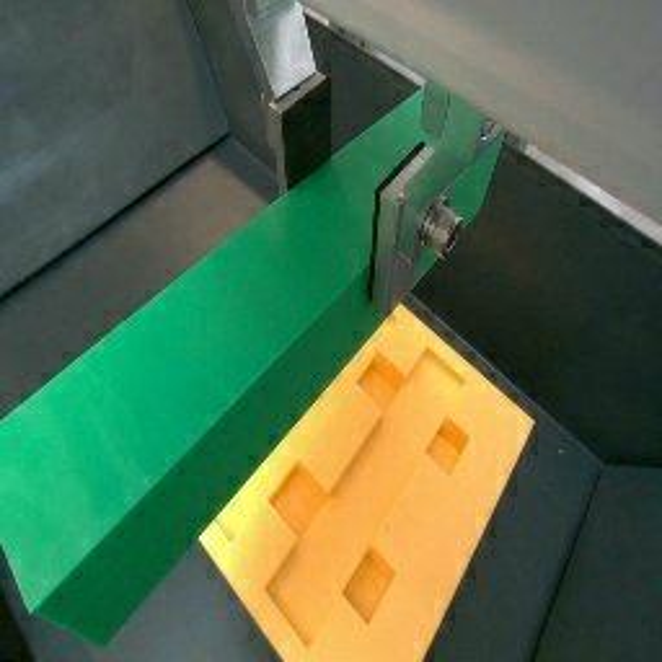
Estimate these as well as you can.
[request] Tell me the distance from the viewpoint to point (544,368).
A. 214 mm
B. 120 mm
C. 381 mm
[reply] C.
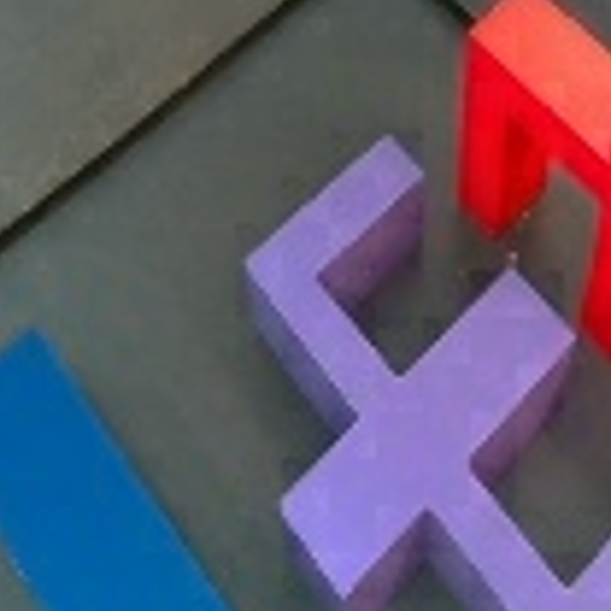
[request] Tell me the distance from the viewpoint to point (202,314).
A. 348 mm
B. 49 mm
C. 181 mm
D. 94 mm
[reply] A.
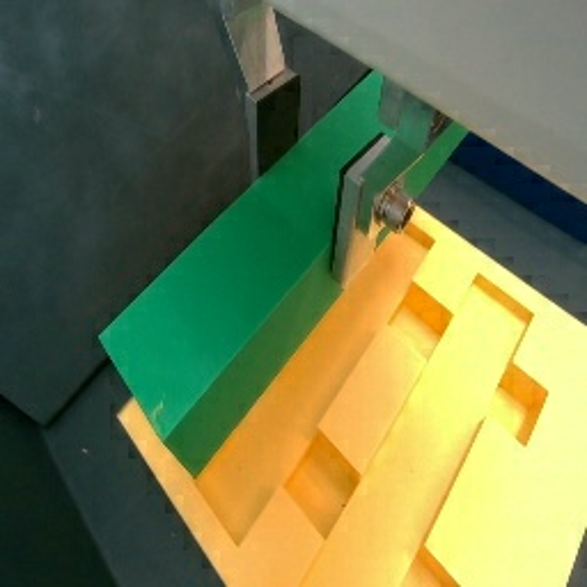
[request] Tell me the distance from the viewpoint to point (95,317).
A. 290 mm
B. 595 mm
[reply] A.
